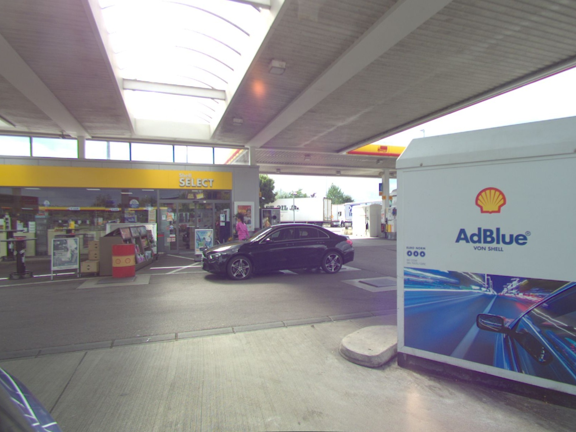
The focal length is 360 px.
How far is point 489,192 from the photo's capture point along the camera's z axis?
3.20 meters

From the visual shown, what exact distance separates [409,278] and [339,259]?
2131 millimetres

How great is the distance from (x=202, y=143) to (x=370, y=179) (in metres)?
17.9

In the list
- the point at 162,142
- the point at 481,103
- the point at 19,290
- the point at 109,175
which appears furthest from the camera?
the point at 162,142

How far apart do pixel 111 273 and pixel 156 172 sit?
21.2 ft

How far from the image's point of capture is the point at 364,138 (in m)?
16.1

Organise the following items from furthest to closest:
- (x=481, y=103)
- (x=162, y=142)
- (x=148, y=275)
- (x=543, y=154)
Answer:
(x=162, y=142), (x=148, y=275), (x=481, y=103), (x=543, y=154)

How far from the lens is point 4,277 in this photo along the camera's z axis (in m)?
11.0

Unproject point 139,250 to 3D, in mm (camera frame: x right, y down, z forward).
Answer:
(-4992, 1119, 12351)

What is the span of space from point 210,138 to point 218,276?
7.39 metres

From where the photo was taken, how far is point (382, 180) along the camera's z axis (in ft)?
85.1

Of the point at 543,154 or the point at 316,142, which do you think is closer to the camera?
the point at 543,154

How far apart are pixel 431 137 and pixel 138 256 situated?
11.1 metres

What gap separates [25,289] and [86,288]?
1.42 meters

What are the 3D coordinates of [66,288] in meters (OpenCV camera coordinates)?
(-5.26, 1.68, 8.83)

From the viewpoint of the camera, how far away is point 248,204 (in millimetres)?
17152

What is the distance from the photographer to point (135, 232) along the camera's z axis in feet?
39.6

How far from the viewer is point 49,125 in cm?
1359

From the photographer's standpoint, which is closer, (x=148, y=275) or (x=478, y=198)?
(x=478, y=198)

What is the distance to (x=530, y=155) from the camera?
2.88m

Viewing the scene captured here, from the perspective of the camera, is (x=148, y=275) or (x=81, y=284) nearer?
(x=81, y=284)

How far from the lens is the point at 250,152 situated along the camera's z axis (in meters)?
17.4

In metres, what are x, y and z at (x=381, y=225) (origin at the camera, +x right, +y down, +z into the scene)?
(7.17, 0.70, 27.17)
